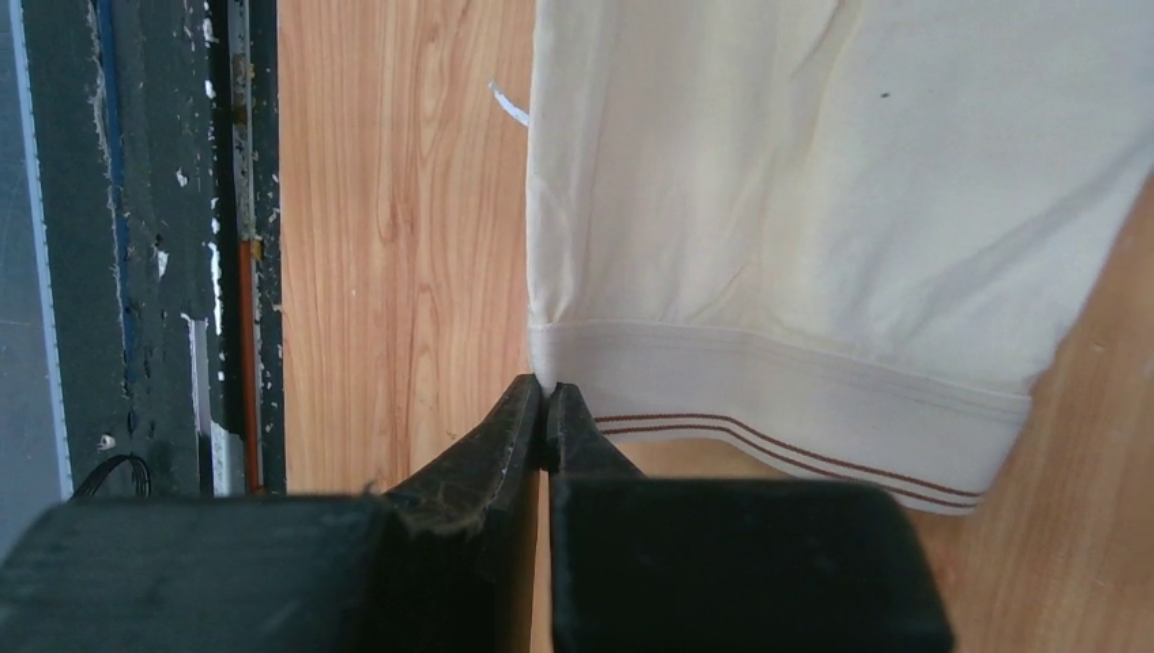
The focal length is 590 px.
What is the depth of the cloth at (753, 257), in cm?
15.3
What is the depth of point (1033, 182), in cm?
15.1
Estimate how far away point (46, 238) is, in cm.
30.0
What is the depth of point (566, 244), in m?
0.158
